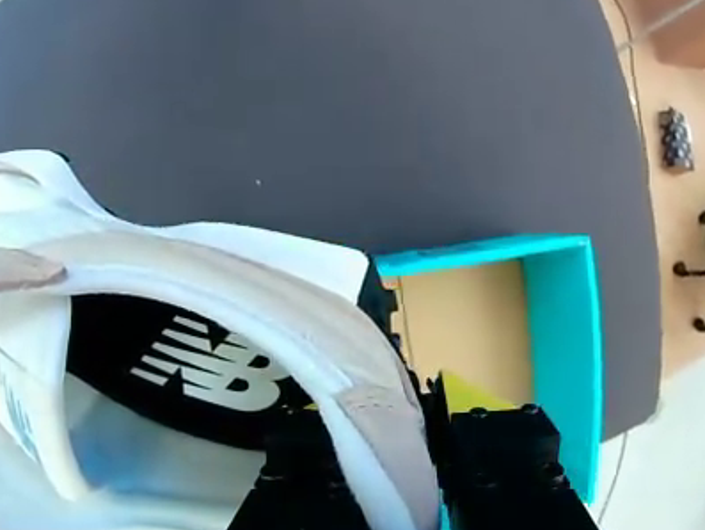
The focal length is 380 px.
(1) Please verify whether the lens is less than 1 metre from the spot at (380, 169). Reply YES or NO.
Solution: YES.
(2) Quick one: depth of the spot at (459, 130)? Round it.
Solution: Depth: 0.40 metres.
(3) Determine whether the spot at (491, 256) or the spot at (158, 100) is closer to the camera.
Solution: The spot at (491, 256) is closest.
